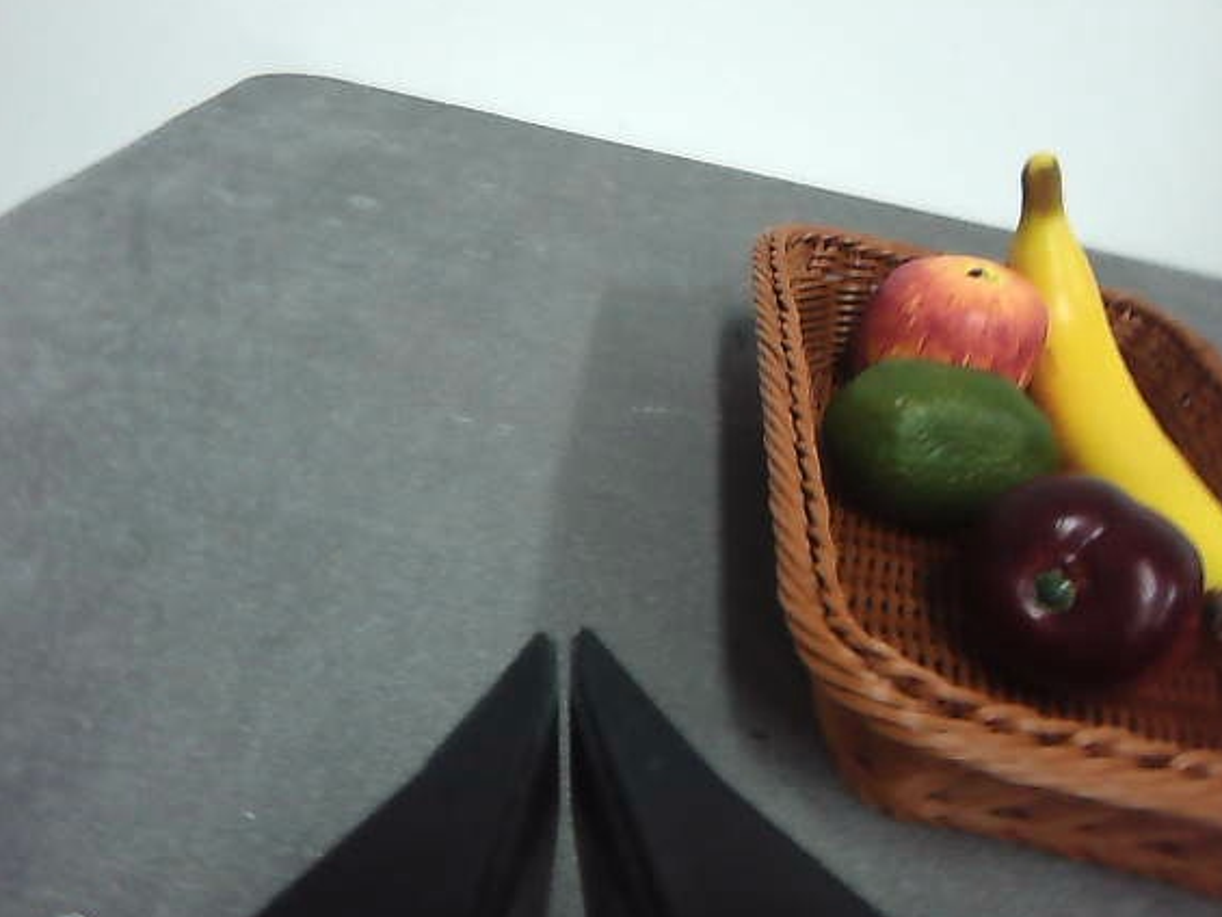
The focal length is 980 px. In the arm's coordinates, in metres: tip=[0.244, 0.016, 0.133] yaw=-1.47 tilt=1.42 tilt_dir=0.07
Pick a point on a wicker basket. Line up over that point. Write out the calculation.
Wicker basket: pixel (1127, 781)
Where the gripper would land: below the image
Gap right in the image: about 0.125 m
Gap up in the image: about 0.046 m
Image right, in the arm's axes = (cos(yaw), sin(yaw)) = (cos(-1.47), sin(-1.47)) = (0.101, -0.995)
Image up, in the arm's axes = (-sin(yaw), cos(yaw)) = (0.995, 0.101)
Move = gap right * image right + gap up * image up = 0.125 * (0.101, -0.995) + 0.046 * (0.995, 0.101) = (0.058, -0.120) m
Goal = tip + move = (0.244, 0.016) + (0.058, -0.120) = (0.302, -0.104) m
Length of the move = sqrt(0.058^2 + (-0.120)^2) = 0.133 m
Already lined up (within 0.02 m)? 0.133 >= 0.02, so no
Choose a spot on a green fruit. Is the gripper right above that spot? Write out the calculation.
Green fruit: pixel (926, 440)
Where the gripper would land: below the image
Gap right in the image: about 0.128 m
Gap up in the image: about 0.181 m
Image right, in the arm's axes = (cos(yaw), sin(yaw)) = (cos(-1.47), sin(-1.47)) = (0.101, -0.995)
Image up, in the arm's axes = (-sin(yaw), cos(yaw)) = (0.995, 0.101)
Move = gap right * image right + gap up * image up = 0.128 * (0.101, -0.995) + 0.181 * (0.995, 0.101) = (0.193, -0.109) m
Goal = tip + move = (0.244, 0.016) + (0.193, -0.109) = (0.437, -0.093) m
Length of the move = sqrt(0.193^2 + (-0.109)^2) = 0.222 m
Lined up (within 0.02 m)? 0.222 >= 0.02, so no
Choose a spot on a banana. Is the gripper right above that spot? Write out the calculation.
Banana: pixel (1114, 440)
Where the gripper would land: below the image
Gap right in the image: about 0.210 m
Gap up in the image: about 0.212 m
Image right, in the arm's axes = (cos(yaw), sin(yaw)) = (cos(-1.47), sin(-1.47)) = (0.101, -0.995)
Image up, in the arm's axes = (-sin(yaw), cos(yaw)) = (0.995, 0.101)
Move = gap right * image right + gap up * image up = 0.210 * (0.101, -0.995) + 0.212 * (0.995, 0.101) = (0.232, -0.188) m
Goal = tip + move = (0.244, 0.016) + (0.232, -0.188) = (0.476, -0.172) m
Length of the move = sqrt(0.232^2 + (-0.188)^2) = 0.299 m
Lined up (within 0.02 m)? 0.299 >= 0.02, so no
